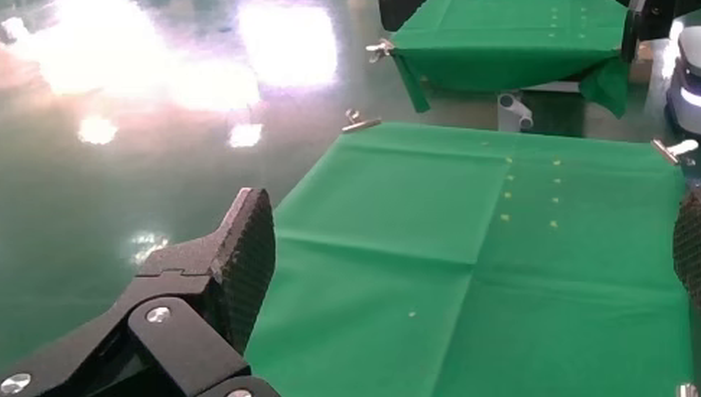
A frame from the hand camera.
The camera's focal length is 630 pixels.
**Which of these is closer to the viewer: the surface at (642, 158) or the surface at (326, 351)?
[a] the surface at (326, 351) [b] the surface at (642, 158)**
a

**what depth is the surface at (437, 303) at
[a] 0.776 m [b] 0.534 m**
a

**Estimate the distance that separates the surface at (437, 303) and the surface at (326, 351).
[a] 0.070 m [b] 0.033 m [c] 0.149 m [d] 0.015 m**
c

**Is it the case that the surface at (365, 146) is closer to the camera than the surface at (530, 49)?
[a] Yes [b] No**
a

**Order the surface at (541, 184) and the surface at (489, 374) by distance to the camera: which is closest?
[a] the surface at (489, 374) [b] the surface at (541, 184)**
a

